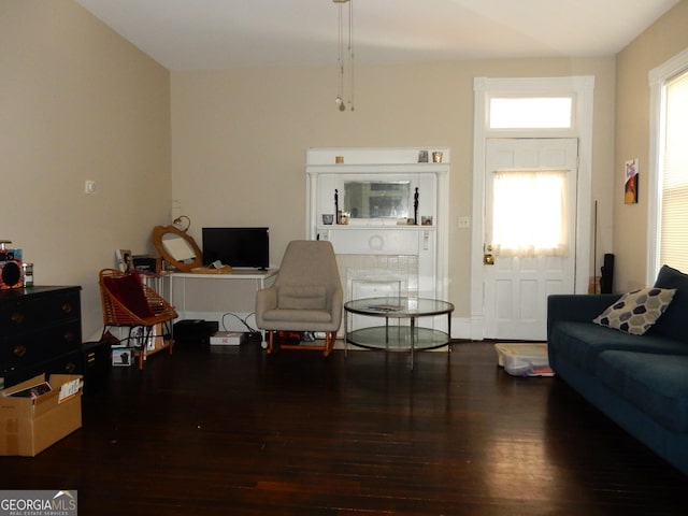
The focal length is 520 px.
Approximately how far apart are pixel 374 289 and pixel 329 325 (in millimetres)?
1108

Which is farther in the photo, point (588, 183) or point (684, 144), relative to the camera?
point (588, 183)

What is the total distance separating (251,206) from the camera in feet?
18.1

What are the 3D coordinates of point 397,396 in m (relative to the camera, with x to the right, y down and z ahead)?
(0.36, 0.93, 3.50)

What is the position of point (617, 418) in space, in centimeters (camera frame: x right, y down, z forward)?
(149, 87, 282)

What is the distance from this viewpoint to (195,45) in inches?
191

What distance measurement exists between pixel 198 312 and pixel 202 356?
1114 mm

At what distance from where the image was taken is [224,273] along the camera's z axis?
196 inches

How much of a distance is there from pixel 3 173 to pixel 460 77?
160 inches

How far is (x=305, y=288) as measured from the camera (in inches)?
194

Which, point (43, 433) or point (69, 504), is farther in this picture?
point (43, 433)

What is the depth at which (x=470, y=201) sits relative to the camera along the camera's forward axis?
5227 mm

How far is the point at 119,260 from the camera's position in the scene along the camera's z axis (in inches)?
180

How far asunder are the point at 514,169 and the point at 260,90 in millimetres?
2743

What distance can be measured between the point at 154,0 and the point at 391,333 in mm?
3293

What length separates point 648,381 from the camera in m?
2.41

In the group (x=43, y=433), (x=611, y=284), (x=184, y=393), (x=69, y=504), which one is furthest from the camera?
(x=611, y=284)

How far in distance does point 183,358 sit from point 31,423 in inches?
78.3

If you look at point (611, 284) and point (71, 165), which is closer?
point (71, 165)

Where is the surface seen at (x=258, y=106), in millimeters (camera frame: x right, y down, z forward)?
(-904, -1597, 5477)

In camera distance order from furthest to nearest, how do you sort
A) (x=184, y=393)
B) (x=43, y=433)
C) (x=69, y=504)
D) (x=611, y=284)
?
(x=611, y=284)
(x=184, y=393)
(x=43, y=433)
(x=69, y=504)

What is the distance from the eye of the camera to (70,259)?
13.0ft

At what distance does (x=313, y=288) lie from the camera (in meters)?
4.93
